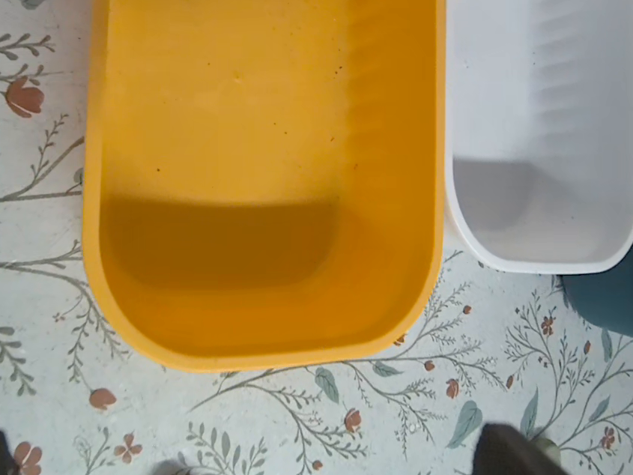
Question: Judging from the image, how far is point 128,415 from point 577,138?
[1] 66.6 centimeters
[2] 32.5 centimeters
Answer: 2

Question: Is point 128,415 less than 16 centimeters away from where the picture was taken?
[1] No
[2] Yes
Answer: 1

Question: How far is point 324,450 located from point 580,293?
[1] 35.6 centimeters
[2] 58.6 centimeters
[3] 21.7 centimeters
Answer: 3

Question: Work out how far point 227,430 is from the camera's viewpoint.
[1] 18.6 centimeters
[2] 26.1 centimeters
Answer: 2

